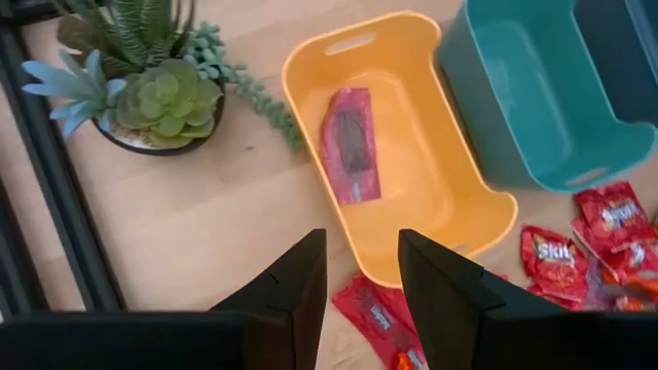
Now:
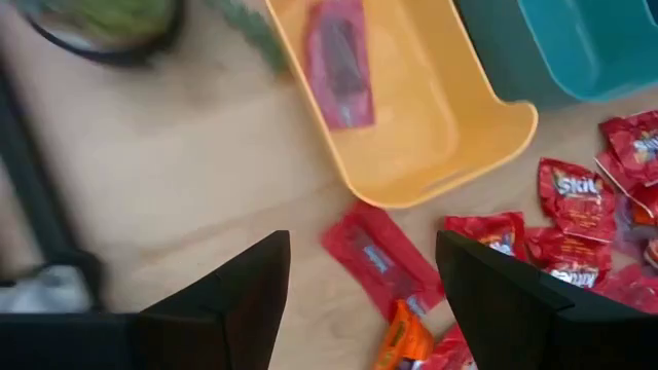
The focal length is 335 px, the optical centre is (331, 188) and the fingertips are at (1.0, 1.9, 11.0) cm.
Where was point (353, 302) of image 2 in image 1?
[359, 354]
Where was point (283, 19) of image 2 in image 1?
[299, 106]
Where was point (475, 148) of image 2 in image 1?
[467, 224]
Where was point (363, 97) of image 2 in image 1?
[370, 174]
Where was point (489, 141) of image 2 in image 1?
[479, 220]
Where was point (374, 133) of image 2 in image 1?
[379, 205]
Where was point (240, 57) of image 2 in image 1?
[264, 140]
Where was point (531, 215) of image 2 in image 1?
[514, 275]
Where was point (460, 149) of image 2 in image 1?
[455, 222]
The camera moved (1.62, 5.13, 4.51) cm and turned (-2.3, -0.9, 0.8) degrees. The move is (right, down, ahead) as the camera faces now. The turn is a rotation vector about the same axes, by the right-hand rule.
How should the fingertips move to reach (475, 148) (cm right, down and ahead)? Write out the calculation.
Match in image 1: (467, 224)
Lens distortion: small
Without the rotation = (467, 224) rotated by (2.3, 0.9, -0.8) degrees = (473, 209)
Parallax in y = 209 - 148 = 61 px
Pixels from centre = 209 - 188 = 21 px
Depth = (focal length · move down - pixels from centre · move ahead) / parallax = (335 · 5.13 - 21 · 4.51) / 61 = (1718.55 - 94.71) / 61 = 1623.84 / 61 = 26.6 cm
Right of the camera = (x - centre x) · depth / focal length = (475 - 331) · 26.6 / 335 = 11.4 cm
Down from the camera = (y - centre y) · depth / focal length = (148 - 188) · 26.6 / 335 = -3.2 cm
Offset = (right, down, depth) - fingertips = (11.4, -3.2, 26.6) - (1.0, 1.9, 11.0) = (10.4, -5.1, 15.6) cm
Between the fingers? no
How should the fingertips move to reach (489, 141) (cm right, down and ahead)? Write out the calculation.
Match in image 1: (479, 220)
Lens distortion: small
Without the rotation = (479, 220) rotated by (2.3, 0.9, -0.8) degrees = (485, 205)
Parallax in y = 205 - 141 = 64 px
Pixels from centre = 205 - 188 = 17 px
Depth = (focal length · move down - pixels from centre · move ahead) / parallax = (335 · 5.13 - 17 · 4.51) / 64 = (1718.55 - 76.67) / 64 = 1641.88 / 64 = 25.7 cm
Right of the camera = (x - centre x) · depth / focal length = (489 - 331) · 25.7 / 335 = 12.1 cm
Down from the camera = (y - centre y) · depth / focal length = (141 - 188) · 25.7 / 335 = -3.6 cm
Offset = (right, down, depth) - fingertips = (12.1, -3.6, 25.7) - (1.0, 1.9, 11.0) = (11.1, -5.5, 14.7) cm
Between the fingers? no
